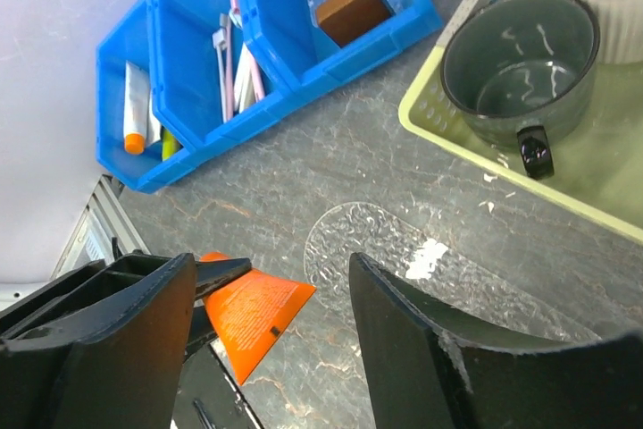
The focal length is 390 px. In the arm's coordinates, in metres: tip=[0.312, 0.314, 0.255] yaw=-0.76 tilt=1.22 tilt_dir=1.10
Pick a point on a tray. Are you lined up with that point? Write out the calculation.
Tray: at (602, 187)
Spot straight below the gripper: (442, 285)
Error right in the picture ≈ 0.119 m
Error up in the picture ≈ 0.068 m
Picture right, in the arm's axes = (cos(yaw), sin(yaw)) = (cos(-0.76), sin(-0.76)) = (0.725, -0.689)
Picture up, in the arm's axes = (-sin(yaw), cos(yaw)) = (0.689, 0.725)
Move = error right × picture right + error up × picture up = 0.119 × (0.725, -0.689) + 0.068 × (0.689, 0.725) = (0.133, -0.033) m
New position = tip + move = (0.312, 0.314) + (0.133, -0.033) = (0.445, 0.281) m
Length of the move = √(0.133² + (-0.033)²) = 0.137 m
Lined up (within 0.02 m)? 0.137 ≥ 0.02, so no
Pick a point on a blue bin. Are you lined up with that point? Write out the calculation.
Blue bin: at (307, 66)
Spot straight below the gripper: (442, 285)
Error right in the picture ≈ -0.112 m
Error up in the picture ≈ 0.243 m
Picture right, in the arm's axes = (cos(yaw), sin(yaw)) = (cos(-0.76), sin(-0.76)) = (0.725, -0.689)
Picture up, in the arm's axes = (-sin(yaw), cos(yaw)) = (0.689, 0.725)
Move = error right × picture right + error up × picture up = -0.112 × (0.725, -0.689) + 0.243 × (0.689, 0.725) = (0.086, 0.253) m
New position = tip + move = (0.312, 0.314) + (0.086, 0.253) = (0.398, 0.567) m
Length of the move = √(0.086² + 0.253²) = 0.267 m
Lined up (within 0.02 m)? 0.267 ≥ 0.02, so no
